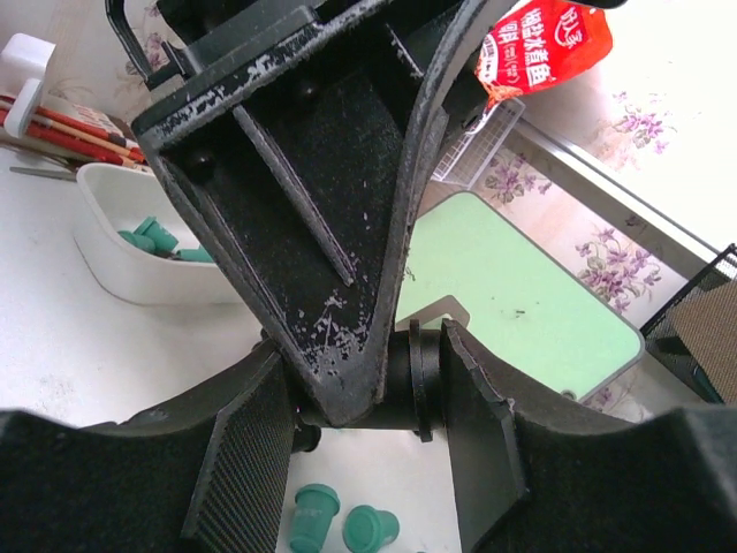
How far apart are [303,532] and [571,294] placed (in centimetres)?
41.6

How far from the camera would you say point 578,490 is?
5.1 cm

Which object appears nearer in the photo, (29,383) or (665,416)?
(665,416)

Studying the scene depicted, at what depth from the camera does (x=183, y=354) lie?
418 millimetres

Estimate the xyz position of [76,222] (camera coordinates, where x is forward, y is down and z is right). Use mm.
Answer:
(435, -55, -287)

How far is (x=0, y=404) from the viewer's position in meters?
0.288

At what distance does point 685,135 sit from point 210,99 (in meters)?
0.702

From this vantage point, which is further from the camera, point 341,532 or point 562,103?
point 562,103

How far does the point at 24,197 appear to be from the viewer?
1.490 ft

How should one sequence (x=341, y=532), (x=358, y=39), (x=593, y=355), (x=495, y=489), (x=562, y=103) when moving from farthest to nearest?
(x=562, y=103) → (x=593, y=355) → (x=341, y=532) → (x=358, y=39) → (x=495, y=489)

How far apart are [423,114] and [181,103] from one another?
0.165ft

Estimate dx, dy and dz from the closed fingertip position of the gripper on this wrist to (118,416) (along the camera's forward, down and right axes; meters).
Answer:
(0.181, 0.083, -0.181)

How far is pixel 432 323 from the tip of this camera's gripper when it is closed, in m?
0.428

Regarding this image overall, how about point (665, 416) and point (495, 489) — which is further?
point (495, 489)

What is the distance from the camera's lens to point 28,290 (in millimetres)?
368

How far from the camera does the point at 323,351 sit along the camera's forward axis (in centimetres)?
10.4

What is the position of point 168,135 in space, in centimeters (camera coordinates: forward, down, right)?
(9.3, -3.0, -4.2)

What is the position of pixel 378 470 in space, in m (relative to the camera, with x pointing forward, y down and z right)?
(0.454, 0.193, 0.006)

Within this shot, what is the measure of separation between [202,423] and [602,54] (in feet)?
2.145

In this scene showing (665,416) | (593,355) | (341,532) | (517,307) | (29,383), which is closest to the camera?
(665,416)

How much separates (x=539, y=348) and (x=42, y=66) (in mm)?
673

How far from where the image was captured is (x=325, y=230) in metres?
0.101

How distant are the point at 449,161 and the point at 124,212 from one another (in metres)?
0.435

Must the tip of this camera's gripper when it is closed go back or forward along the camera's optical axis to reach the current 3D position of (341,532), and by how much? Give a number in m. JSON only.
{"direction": "forward", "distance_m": 0.218}

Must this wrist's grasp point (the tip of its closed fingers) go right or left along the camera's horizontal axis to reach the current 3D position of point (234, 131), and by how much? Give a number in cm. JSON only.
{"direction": "left", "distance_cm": 2.4}

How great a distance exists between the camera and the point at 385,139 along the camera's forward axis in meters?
0.100

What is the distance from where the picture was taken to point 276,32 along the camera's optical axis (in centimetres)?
9.2
